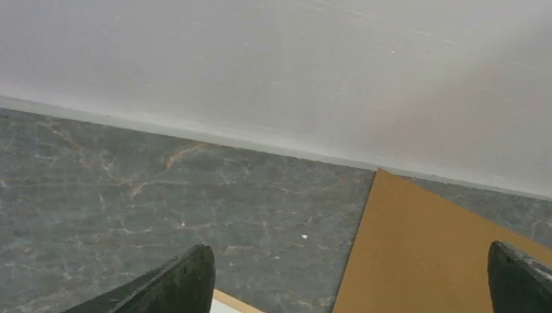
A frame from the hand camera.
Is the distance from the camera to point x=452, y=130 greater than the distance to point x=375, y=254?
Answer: yep
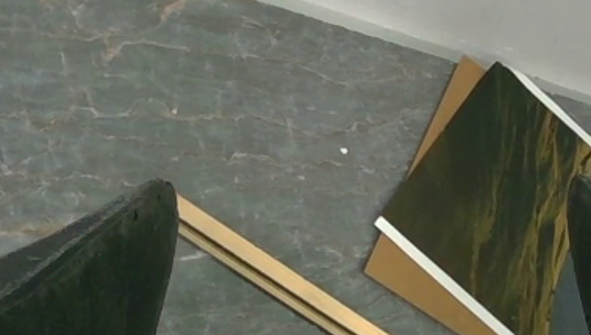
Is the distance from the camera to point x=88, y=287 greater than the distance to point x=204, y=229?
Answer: nope
